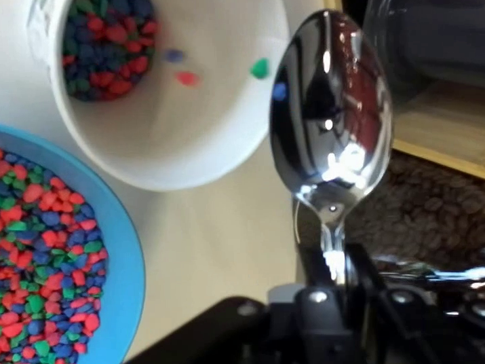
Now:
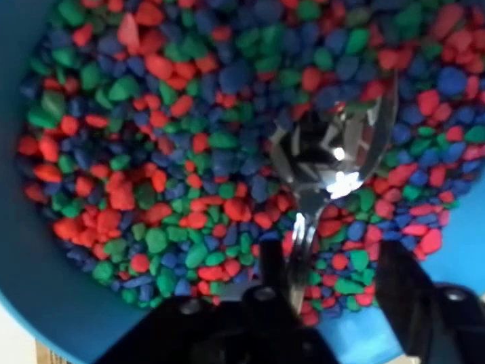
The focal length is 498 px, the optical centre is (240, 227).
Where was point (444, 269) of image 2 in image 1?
[103, 339]
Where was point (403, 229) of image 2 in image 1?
[71, 319]
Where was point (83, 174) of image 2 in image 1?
out of view
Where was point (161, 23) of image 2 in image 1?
out of view
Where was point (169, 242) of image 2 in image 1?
out of view
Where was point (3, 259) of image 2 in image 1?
out of view
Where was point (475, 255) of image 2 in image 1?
[117, 325]
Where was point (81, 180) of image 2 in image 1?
out of view
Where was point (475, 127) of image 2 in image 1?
[88, 243]
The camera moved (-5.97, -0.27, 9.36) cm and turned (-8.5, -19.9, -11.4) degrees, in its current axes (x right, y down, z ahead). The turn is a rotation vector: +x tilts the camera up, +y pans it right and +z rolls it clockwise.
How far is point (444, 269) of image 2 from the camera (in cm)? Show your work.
Same point in image 1: (103, 339)
Lens distortion: small
Without the rotation = (103, 339) rotated by (8.5, 19.9, 11.4) degrees = (268, 250)
Disparity in x = 268 − 444 = -176 px
Pixels from centre = 268 − 240 = 28 px
Depth = (focal length × move right − pixels from centre × move ahead) ÷ disparity = (498 × (-5.97) − 28 × 9.36) ÷ (-176) = (-2973.06 − 262.08) ÷ (-176) = -3235.14 ÷ (-176) = 18.4 cm
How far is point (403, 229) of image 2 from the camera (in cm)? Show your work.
Same point in image 1: (71, 319)
Lens distortion: small
Without the rotation = (71, 319) rotated by (8.5, 19.9, 11.4) degrees = (244, 225)
Disparity in x = 244 − 403 = -159 px
Pixels from centre = 244 − 240 = 4 px
Depth = (focal length × move right − pixels from centre × move ahead) ÷ disparity = (498 × (-5.97) − 4 × 9.36) ÷ (-159) = (-2973.06 − 37.44) ÷ (-159) = -3010.5 ÷ (-159) = 18.9 cm
